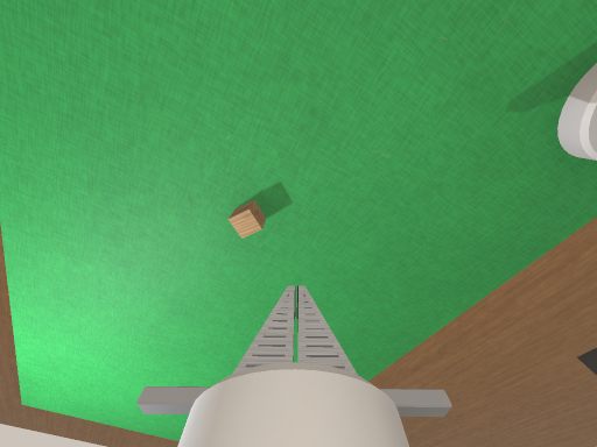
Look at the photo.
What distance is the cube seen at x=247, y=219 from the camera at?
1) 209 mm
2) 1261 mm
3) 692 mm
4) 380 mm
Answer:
1) 209 mm
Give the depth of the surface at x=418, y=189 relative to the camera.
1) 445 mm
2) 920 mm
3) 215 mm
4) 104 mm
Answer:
3) 215 mm
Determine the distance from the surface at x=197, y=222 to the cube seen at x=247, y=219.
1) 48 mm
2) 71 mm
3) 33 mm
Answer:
2) 71 mm
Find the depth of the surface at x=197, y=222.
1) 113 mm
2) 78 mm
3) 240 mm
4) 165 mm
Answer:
3) 240 mm
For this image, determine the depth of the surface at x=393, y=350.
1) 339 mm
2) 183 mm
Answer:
1) 339 mm
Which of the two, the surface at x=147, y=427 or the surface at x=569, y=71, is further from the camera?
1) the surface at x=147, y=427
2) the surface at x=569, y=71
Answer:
1) the surface at x=147, y=427
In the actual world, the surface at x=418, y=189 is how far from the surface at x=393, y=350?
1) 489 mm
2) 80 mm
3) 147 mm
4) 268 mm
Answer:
4) 268 mm
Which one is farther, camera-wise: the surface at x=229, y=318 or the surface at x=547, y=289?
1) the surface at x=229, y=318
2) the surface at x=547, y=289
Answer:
2) the surface at x=547, y=289
